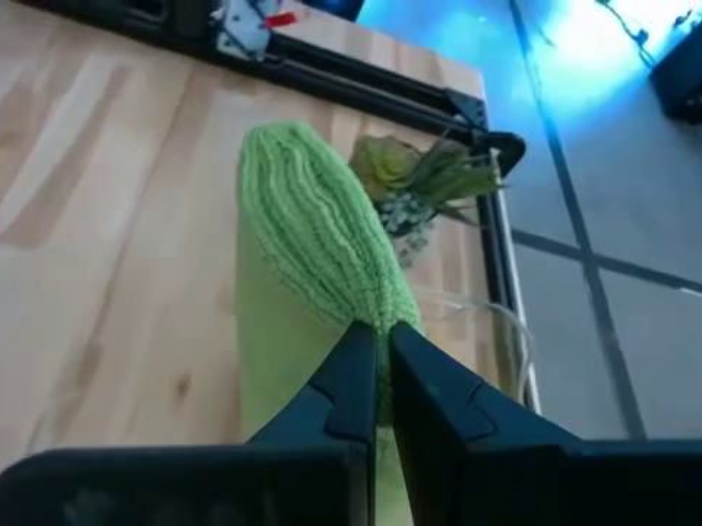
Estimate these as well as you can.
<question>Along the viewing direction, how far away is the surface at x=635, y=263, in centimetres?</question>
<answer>From the lens, the surface at x=635, y=263 is about 213.2 cm away.</answer>
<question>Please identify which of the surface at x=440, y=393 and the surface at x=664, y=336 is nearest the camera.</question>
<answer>Between the surface at x=440, y=393 and the surface at x=664, y=336, the one that comes first in depth is the surface at x=440, y=393.</answer>
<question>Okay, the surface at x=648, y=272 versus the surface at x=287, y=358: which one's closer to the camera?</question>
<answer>In the depth comparison of the surface at x=648, y=272 and the surface at x=287, y=358, the closer one is the surface at x=287, y=358.</answer>
